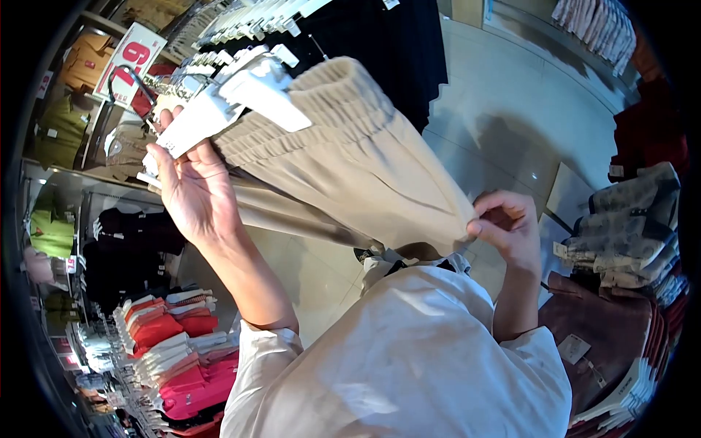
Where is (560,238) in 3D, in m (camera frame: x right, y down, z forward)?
(1.342, 0.097, 0.990)

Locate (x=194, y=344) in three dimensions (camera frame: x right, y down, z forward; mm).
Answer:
(-864, 659, 868)

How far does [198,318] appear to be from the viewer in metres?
1.053

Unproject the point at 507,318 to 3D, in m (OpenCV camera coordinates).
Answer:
(0.256, 0.158, 0.285)

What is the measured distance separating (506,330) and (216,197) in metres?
0.458

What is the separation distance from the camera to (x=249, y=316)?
0.299 metres

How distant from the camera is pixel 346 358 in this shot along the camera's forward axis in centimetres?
24.2

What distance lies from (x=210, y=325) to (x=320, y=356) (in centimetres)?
138.8

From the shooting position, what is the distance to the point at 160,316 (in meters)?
0.768

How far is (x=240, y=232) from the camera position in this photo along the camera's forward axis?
0.751 feet

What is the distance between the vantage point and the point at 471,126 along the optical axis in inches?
52.52

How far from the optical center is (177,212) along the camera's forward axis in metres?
0.169

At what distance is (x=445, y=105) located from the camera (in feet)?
4.544

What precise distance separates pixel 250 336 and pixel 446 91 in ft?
5.915

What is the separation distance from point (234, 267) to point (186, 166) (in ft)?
0.423

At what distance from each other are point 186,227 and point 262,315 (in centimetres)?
18.5

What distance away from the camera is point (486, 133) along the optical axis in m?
1.302

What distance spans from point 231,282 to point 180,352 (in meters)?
1.010
